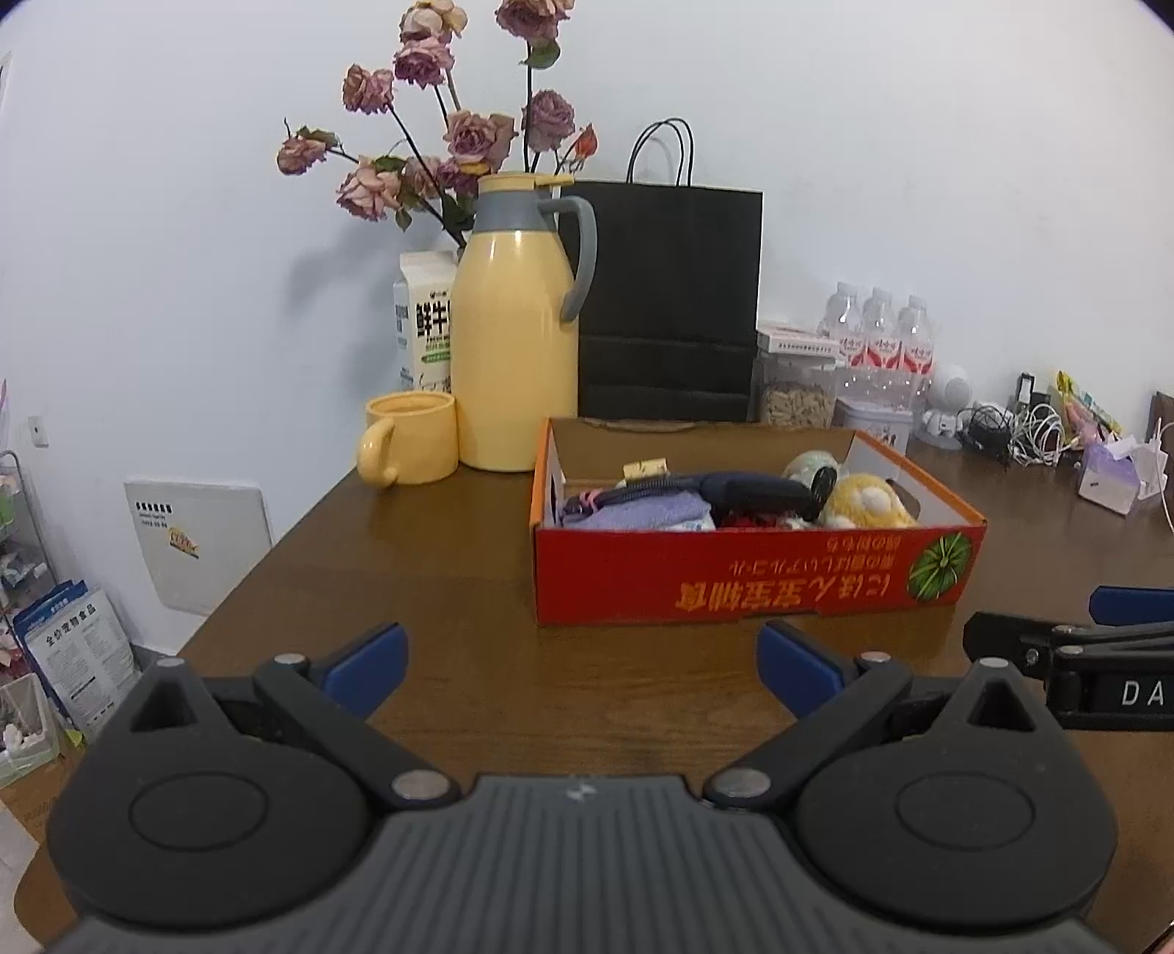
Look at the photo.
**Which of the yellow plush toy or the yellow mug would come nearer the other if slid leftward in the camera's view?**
The yellow plush toy.

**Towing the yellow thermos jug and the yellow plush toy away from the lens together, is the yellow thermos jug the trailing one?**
No.

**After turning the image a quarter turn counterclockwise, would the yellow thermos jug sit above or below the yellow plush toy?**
Below.

